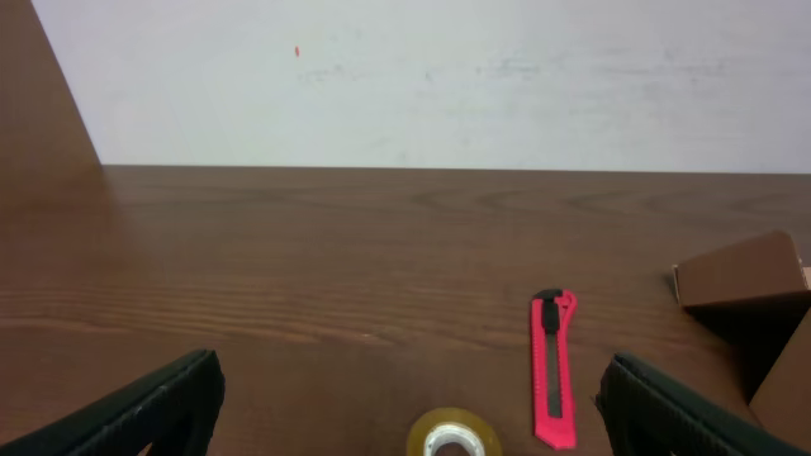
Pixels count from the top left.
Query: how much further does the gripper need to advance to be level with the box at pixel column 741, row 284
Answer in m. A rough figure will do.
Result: 0.16 metres
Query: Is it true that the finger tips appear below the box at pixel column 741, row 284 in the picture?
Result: yes
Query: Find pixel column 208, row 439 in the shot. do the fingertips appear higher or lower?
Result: higher
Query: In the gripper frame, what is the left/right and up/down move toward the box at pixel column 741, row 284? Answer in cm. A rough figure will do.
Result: 23 centimetres right / 8 centimetres down
